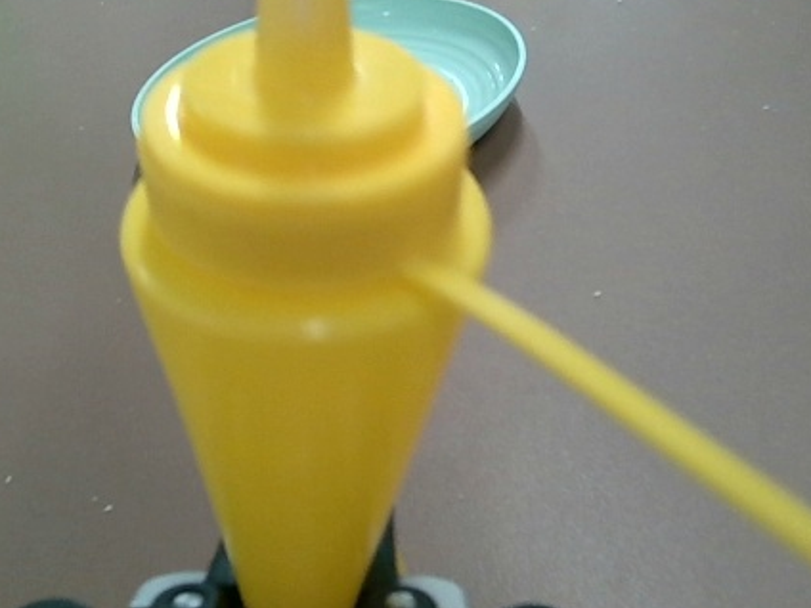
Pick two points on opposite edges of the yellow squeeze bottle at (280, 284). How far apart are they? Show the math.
Actual size ~ 3.9 cm
Edge pixels: (146, 322), (488, 226)
Size in the image = sqrt((488 - 146)**2 + (322 - 226)**2) = 355 px
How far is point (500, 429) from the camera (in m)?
0.225
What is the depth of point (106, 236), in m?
0.339
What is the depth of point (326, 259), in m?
0.071
